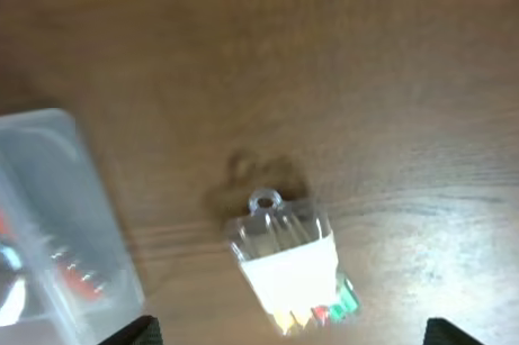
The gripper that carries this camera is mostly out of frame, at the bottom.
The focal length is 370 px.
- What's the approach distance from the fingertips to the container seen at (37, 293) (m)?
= 0.158
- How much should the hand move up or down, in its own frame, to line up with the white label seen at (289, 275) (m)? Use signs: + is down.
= 0.078
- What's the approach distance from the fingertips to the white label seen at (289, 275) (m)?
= 0.133
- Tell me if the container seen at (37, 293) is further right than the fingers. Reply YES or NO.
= NO
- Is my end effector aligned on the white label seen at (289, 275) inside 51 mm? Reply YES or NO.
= NO
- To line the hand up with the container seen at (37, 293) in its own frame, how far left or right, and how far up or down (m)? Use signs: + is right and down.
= (-0.200, 0.116)
